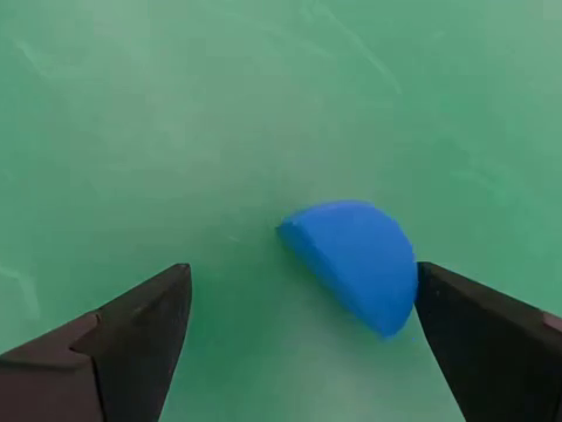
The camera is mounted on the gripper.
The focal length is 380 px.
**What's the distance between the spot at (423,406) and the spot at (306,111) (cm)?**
9.7

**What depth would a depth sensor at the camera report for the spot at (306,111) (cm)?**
12.0

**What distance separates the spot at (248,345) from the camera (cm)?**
11.0

